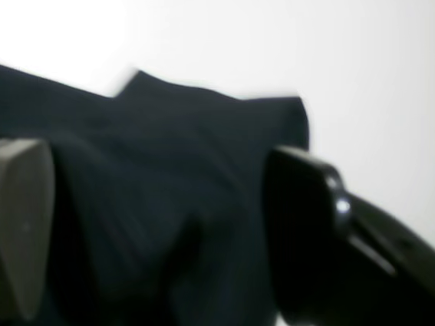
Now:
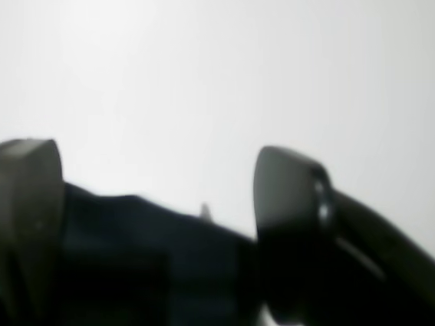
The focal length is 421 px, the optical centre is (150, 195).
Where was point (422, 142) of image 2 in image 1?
[360, 66]
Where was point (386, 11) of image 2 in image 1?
out of view
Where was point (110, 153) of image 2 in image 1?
[183, 45]
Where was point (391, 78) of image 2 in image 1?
[342, 25]
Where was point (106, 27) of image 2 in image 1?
out of view
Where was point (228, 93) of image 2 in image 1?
[254, 18]
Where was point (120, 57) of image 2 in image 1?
out of view
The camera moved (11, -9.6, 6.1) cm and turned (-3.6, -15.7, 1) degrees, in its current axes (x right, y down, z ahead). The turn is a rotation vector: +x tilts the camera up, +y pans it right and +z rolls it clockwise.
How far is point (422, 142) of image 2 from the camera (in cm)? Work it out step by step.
Match in image 1: (360, 66)
Lens distortion: small
Without the rotation = (360, 66) rotated by (3.6, 15.7, -1) degrees = (537, 0)
Parallax in y = 0 - 142 = -142 px
Pixels from centre = 0 - 195 = -195 px
Depth = (focal length * move down - pixels from centre * move ahead) / parallax = (421 * (-9.6) - (-195) * 6.1) / (-142) = (-4041.6 - (-1189.5)) / (-142) = -2852.1 / (-142) = 20.1 cm
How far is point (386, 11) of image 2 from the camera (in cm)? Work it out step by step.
Match in image 1: out of view, so can't triangulate
Depth ~ 20.2 cm
